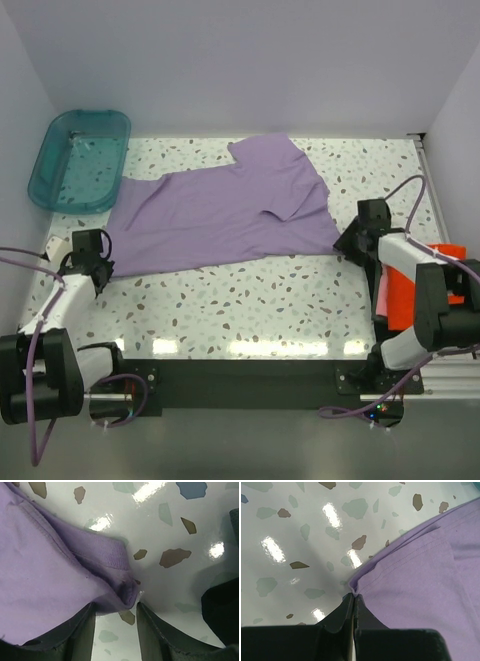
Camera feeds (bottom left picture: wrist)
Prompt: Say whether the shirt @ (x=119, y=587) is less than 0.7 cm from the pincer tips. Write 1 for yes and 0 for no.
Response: 0

